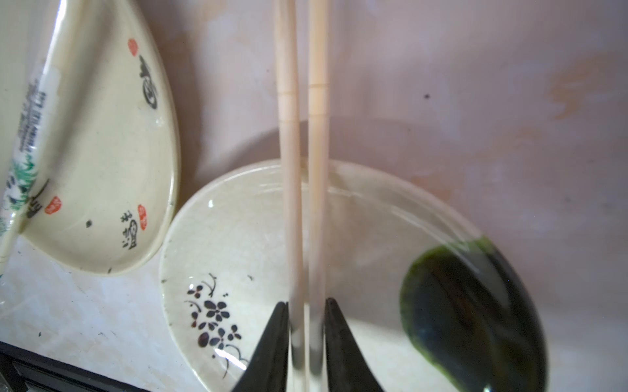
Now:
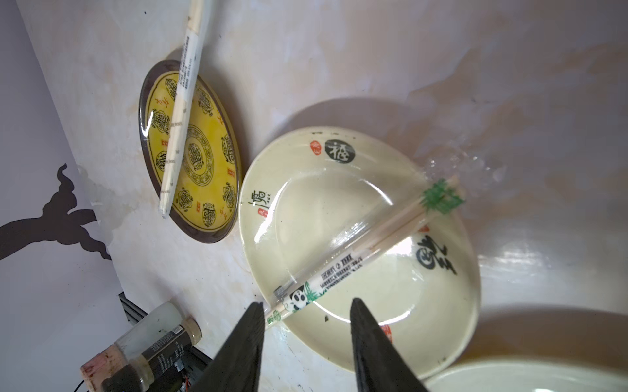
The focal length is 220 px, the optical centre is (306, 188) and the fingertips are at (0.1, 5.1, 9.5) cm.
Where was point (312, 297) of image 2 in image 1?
[20, 174]
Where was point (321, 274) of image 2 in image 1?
[17, 133]
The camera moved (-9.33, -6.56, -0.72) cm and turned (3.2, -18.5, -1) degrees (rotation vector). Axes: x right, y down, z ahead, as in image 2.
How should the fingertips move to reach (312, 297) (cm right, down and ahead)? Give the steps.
In image 1: (20, 174)
Lens distortion: small
With the camera's turn undone = (20, 174) rotated by (-3.2, 18.5, 1) degrees = (158, 185)
Shift in x = 158 − 312 = -154 px
Pixels from centre = 158 − 306 = -148 px
Depth = (focal length × move right − pixels from centre × move ahead) / shift = (220 × (-9.33) − (-148) × (-0.72)) / (-154) = (-2052.6 − 106.56) / (-154) = -2159.16 / (-154) = 14.0 cm
Right of the camera ≈ 0.4 cm
Down from the camera ≈ 6.5 cm
Offset = (right, down, depth) − fingertips = (0.4, 6.5, 14.0) − (0.1, 5.1, 9.5) = (0.3, 1.4, 4.5) cm
Between the fingers? no
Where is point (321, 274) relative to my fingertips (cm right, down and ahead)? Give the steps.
In image 1: (17, 133)
Lens distortion: small
With the camera's turn undone = (17, 133) rotated by (-3.2, 18.5, 1) degrees = (159, 156)
Shift in x = 159 − 321 = -162 px
Pixels from centre = 159 − 306 = -147 px
Depth = (focal length × move right − pixels from centre × move ahead) / shift = (220 × (-9.33) − (-147) × (-0.72)) / (-162) = (-2052.6 − 105.84) / (-162) = -2158.44 / (-162) = 13.3 cm
Right of the camera ≈ 0.9 cm
Down from the camera ≈ 4.9 cm
Offset = (right, down, depth) − fingertips = (0.9, 4.9, 13.3) − (0.1, 5.1, 9.5) = (0.8, -0.2, 3.8) cm
Between the fingers? no
